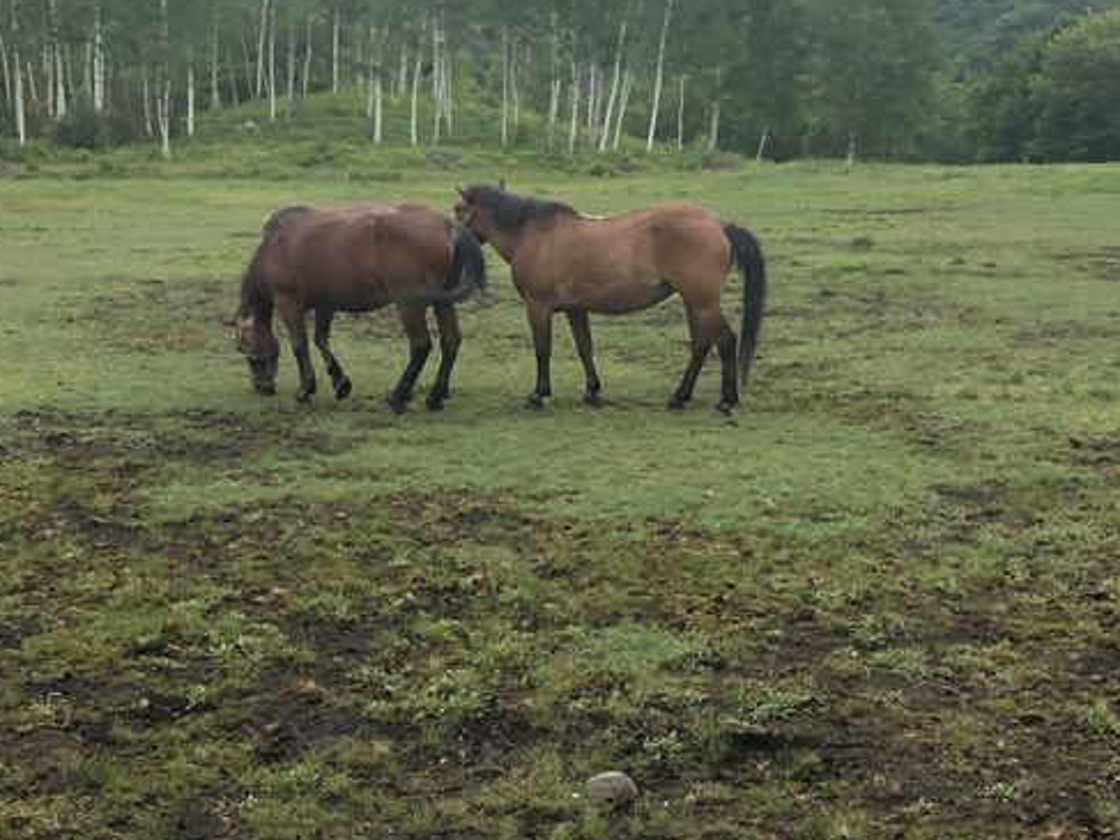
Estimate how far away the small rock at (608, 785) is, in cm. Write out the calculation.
Edges: (584, 787), (637, 787)
Real size: about 19.3 cm
Size in the image = 637 - 584 = 53 px
Focal length: about 1140 px
Depth = focal length * real size / size in the image = 1140 * 19.3 / 53 = 415.1 cm
